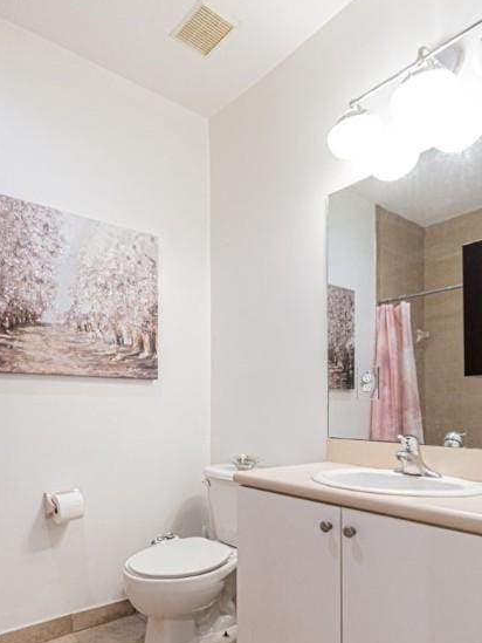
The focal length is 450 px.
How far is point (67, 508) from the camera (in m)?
1.887
